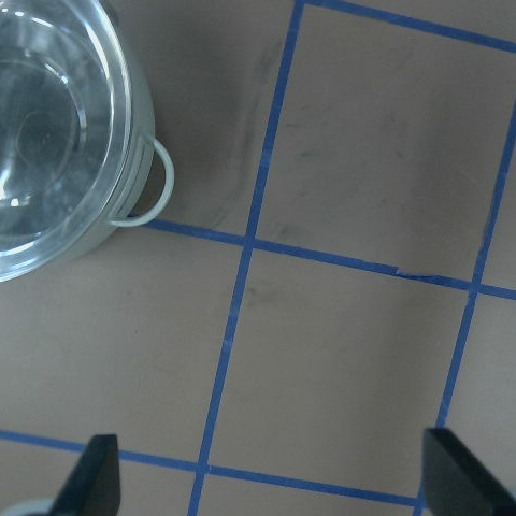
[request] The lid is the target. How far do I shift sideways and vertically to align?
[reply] I'd say 17.6 centimetres left and 8.3 centimetres up.
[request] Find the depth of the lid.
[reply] That's 37.6 centimetres.
